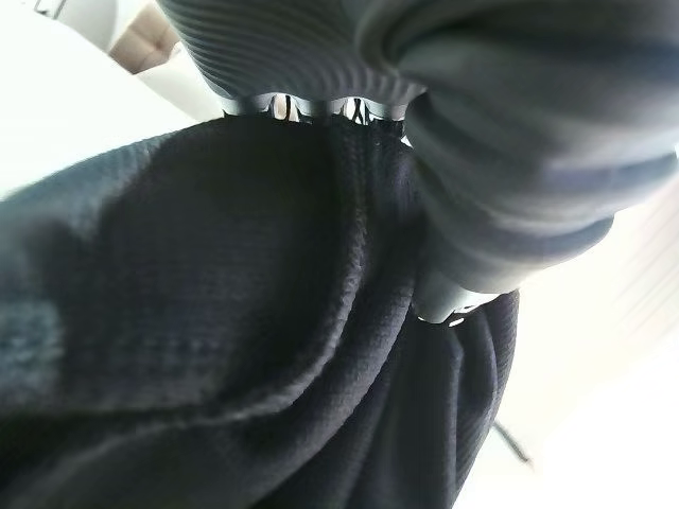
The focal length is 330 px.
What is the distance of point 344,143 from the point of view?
89 mm

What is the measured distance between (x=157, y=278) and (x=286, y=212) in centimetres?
3.0

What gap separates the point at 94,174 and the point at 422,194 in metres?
0.07

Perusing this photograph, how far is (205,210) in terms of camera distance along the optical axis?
0.229 ft

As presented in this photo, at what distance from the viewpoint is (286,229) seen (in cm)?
7.4

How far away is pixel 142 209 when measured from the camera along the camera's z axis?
2.58 inches

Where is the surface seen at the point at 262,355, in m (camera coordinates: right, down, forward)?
(-0.017, 0.016, 0.063)

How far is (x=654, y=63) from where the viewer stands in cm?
3.7

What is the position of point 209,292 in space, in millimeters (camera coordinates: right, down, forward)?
(-27, 4, 63)

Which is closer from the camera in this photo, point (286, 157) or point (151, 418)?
point (151, 418)

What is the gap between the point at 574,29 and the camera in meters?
0.04

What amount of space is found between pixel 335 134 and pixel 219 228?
43 millimetres

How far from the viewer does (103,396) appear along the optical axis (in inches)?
2.01

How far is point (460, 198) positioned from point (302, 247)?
1.40 inches

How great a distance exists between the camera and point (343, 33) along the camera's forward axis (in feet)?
0.22

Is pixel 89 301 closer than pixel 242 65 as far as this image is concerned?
Yes

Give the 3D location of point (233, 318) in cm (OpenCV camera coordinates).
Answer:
(-2.2, 0.9, 6.2)

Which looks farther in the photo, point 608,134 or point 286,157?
point 286,157

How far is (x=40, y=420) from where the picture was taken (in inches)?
1.89

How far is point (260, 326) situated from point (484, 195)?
5.0cm
